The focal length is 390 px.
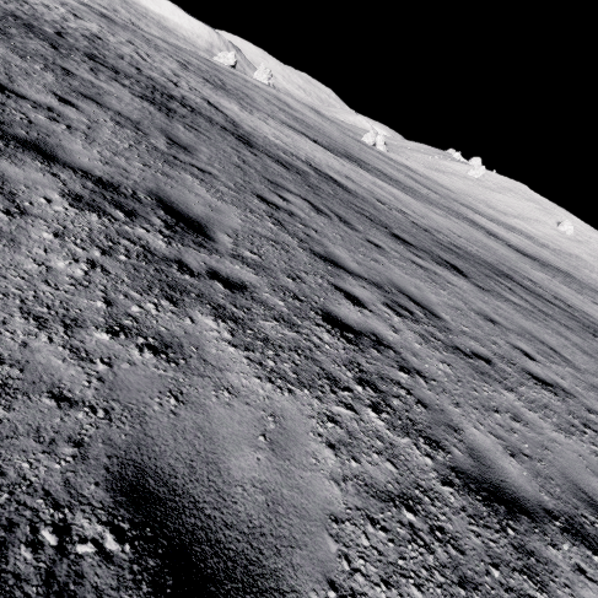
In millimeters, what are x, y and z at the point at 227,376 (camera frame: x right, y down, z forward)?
(-490, 539, 2762)

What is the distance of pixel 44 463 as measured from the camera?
5.66ft

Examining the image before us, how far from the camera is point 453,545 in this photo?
2.38 meters

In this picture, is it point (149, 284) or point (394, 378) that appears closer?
point (149, 284)

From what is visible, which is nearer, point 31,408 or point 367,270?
point 31,408

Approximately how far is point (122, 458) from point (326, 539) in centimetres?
110

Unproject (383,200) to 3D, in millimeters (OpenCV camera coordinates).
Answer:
(3927, -4519, 17948)

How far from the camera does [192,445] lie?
2.14 meters

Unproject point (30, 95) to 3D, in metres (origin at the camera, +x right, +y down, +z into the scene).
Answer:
(-4.01, -3.05, 6.21)

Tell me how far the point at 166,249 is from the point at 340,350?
6.53 ft

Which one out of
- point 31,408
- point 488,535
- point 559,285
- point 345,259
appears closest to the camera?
point 31,408

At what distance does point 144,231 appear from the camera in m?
4.08

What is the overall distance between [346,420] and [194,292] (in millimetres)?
1705

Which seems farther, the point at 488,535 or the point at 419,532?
the point at 488,535

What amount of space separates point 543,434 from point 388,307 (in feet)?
8.30

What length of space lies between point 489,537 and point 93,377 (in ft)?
8.97

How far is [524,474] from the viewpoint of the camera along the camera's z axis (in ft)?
11.6

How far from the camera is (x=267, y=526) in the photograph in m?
1.93

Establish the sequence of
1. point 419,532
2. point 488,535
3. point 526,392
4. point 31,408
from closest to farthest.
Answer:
point 31,408 < point 419,532 < point 488,535 < point 526,392

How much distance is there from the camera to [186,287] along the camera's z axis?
3522 millimetres

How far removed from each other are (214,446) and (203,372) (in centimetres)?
60

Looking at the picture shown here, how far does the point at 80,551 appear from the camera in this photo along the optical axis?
4.94 ft

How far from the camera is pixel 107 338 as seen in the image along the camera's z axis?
254 cm
